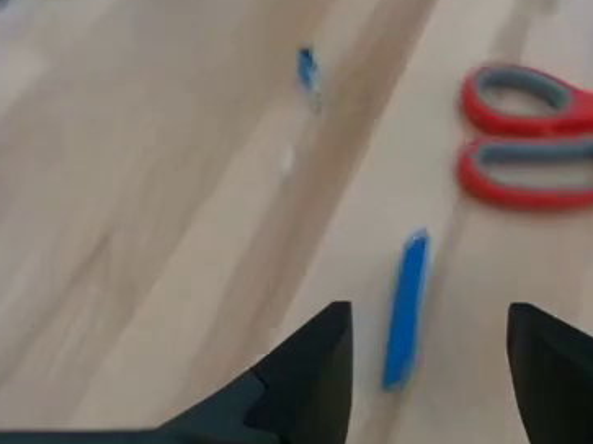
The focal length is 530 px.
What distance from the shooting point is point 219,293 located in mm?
183

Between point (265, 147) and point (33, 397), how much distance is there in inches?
4.51

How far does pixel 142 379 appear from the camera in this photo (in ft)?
0.56

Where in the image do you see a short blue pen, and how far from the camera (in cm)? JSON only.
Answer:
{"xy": [405, 310], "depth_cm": 16.9}

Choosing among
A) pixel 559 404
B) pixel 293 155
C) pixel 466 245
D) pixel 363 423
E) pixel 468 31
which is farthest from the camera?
pixel 468 31

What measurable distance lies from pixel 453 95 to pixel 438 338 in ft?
0.36

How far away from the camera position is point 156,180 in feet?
0.68

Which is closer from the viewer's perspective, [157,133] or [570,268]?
[570,268]

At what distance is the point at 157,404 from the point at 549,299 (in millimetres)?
134

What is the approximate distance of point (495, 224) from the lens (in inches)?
7.47

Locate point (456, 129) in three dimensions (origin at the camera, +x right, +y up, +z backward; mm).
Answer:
(67, 38, -212)

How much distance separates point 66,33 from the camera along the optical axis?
251 mm

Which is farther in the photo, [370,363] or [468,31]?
[468,31]

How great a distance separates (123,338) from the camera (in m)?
0.18

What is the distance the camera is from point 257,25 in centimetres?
24.8

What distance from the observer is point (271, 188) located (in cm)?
20.3

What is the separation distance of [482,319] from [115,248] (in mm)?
130

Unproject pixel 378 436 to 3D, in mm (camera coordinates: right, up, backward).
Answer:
(25, -65, -156)
